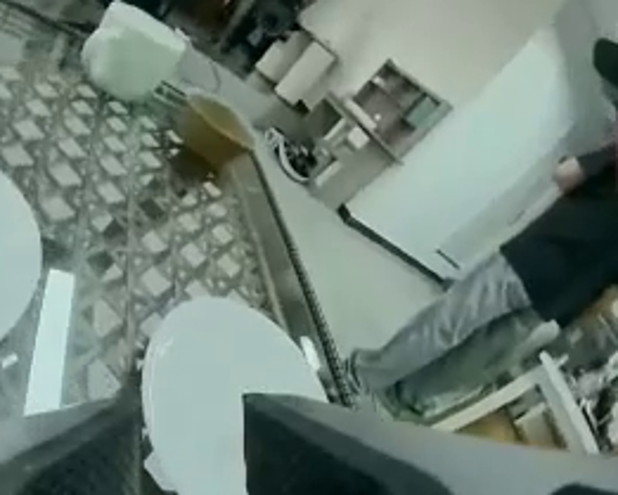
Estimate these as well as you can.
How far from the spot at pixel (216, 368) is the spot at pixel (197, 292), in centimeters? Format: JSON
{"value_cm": 7.0}
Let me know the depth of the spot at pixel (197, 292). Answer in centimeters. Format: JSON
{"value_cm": 27.0}
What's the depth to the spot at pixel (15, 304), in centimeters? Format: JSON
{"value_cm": 12.6}
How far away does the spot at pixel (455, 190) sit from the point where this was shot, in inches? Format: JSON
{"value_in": 135.7}
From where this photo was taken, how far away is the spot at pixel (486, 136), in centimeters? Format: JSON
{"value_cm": 309.1}
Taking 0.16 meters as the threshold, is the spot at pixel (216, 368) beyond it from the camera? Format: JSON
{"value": true}
